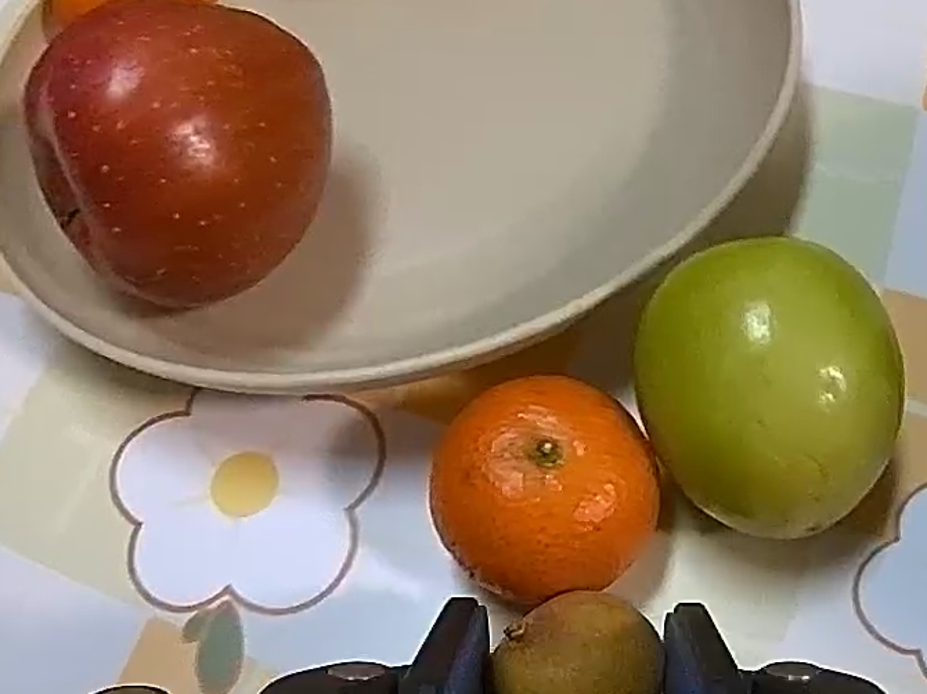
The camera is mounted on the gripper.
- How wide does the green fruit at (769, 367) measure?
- 44 mm
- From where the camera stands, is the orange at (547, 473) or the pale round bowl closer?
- the orange
